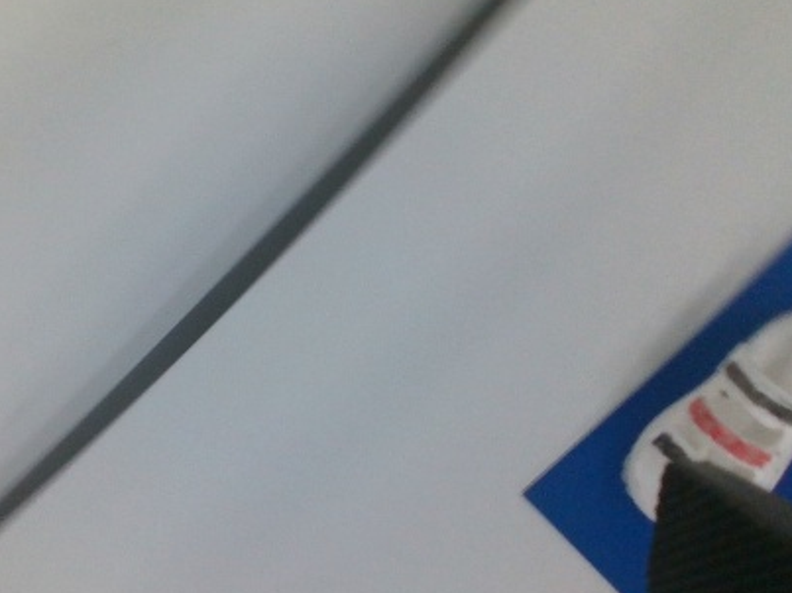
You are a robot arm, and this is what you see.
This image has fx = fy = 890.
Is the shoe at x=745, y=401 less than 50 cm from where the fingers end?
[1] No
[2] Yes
[2] Yes
